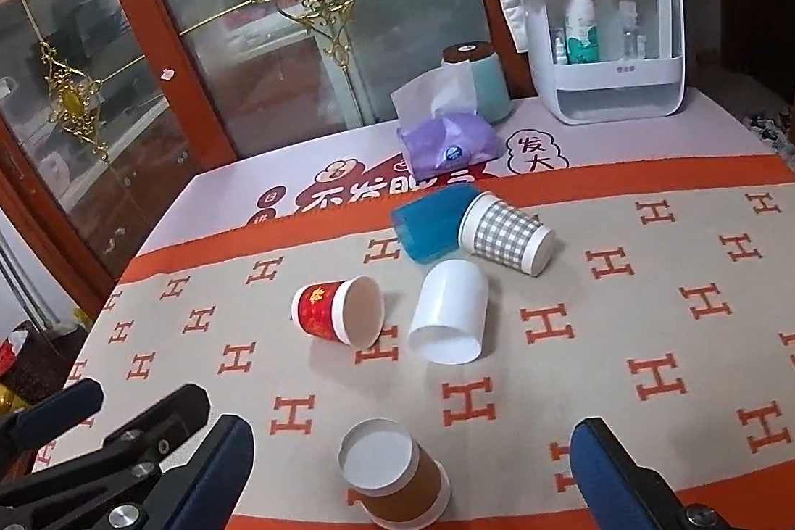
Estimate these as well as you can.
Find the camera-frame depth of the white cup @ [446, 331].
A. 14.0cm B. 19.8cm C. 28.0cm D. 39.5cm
D. 39.5cm
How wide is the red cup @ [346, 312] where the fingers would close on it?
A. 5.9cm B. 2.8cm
A. 5.9cm
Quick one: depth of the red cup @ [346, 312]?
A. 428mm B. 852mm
A. 428mm
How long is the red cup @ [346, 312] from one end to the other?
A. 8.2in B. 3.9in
B. 3.9in
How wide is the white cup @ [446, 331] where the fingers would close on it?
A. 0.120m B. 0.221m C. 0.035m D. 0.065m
D. 0.065m
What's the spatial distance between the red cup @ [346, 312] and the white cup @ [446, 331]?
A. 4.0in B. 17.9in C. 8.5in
A. 4.0in
